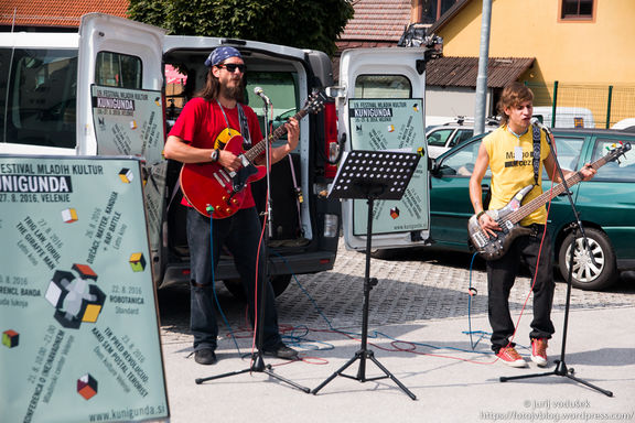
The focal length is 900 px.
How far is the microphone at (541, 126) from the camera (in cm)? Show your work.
Edges: (531, 121), (552, 134)
Actual size across the view ~ 16.3 cm
Size in the image = sqrt((552 - 531)**2 + (134 - 121)**2) = 25 px
Distance = focal length * actual size / size in the image = 900 * 16.3 / 25 = 586.8 cm
